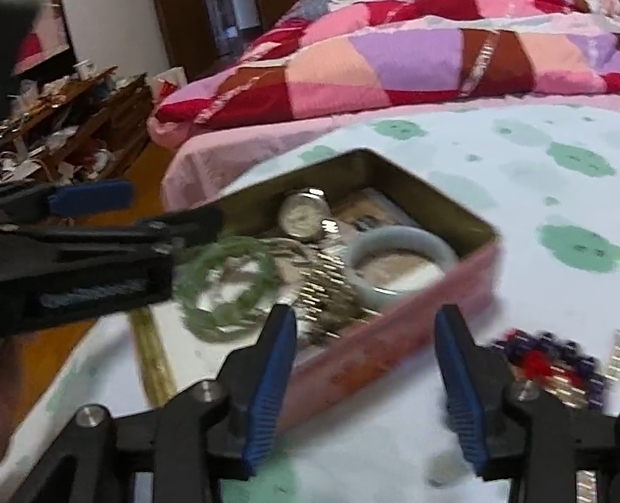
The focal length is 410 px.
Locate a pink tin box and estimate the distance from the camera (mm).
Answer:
(405,350), 199 mm

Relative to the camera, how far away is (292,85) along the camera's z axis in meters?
0.846

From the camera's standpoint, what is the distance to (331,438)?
18.3 centimetres

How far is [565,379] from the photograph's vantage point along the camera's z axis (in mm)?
161

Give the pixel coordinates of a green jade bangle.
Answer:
(227, 284)

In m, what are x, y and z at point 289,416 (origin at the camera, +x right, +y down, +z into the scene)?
(-0.011, 0.079, 0.182)

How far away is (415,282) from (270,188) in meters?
0.122

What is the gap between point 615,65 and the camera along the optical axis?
722 mm

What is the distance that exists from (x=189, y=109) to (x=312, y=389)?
88.6 cm

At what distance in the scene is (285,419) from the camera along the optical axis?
0.182 m

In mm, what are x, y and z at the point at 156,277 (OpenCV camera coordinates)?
(-51, 9, 128)

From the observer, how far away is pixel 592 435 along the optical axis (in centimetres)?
6.2

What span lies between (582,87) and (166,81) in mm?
2829

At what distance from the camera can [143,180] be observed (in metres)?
1.882

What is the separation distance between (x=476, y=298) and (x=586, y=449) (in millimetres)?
156

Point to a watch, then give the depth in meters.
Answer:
(304, 215), 0.290 meters

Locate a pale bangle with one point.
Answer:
(398,245)

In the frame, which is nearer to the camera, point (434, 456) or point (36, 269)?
point (36, 269)

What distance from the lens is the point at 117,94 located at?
6.303 feet

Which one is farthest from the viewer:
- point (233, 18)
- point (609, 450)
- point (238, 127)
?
point (233, 18)

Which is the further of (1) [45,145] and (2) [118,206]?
(1) [45,145]
